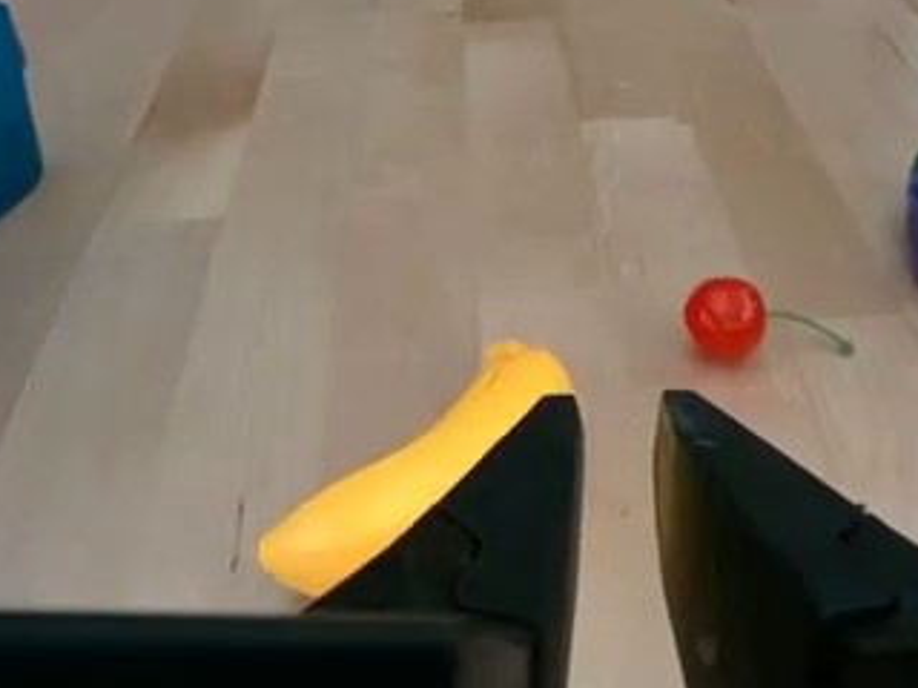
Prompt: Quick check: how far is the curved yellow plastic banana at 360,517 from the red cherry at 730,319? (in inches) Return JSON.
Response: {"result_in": 4.9}

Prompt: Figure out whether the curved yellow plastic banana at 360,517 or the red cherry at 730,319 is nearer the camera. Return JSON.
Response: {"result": "curved yellow plastic banana"}

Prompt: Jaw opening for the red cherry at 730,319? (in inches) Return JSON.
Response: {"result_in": 0.9}

